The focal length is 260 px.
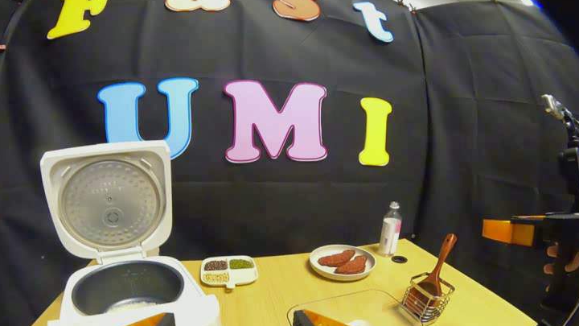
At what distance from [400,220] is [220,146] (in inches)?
24.11

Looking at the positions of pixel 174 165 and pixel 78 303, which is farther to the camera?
pixel 174 165

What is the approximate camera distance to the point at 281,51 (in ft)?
2.658

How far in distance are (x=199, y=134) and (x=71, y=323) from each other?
67.4 cm

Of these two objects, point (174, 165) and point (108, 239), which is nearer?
point (108, 239)

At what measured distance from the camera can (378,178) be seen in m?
0.897

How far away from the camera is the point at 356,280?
24.44 inches

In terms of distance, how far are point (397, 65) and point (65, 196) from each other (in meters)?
1.167

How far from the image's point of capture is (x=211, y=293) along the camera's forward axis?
0.514 metres

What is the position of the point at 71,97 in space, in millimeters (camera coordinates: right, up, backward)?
(-684, 285, -598)

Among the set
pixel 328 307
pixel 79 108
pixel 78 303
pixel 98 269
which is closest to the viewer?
pixel 78 303

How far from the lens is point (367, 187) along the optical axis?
881 mm

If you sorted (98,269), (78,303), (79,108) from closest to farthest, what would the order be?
(78,303) → (98,269) → (79,108)

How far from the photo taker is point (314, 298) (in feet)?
1.723

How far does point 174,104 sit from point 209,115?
119mm

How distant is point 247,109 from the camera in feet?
2.592

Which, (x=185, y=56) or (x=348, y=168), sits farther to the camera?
(x=348, y=168)

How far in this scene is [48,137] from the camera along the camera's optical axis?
56.2cm

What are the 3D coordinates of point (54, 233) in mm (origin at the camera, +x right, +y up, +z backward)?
(-783, -247, -562)

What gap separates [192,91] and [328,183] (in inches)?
21.69

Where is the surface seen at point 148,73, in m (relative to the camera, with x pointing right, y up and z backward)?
(-0.425, 0.345, -0.690)

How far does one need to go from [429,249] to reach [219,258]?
0.863 meters

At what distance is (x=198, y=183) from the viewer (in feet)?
2.469
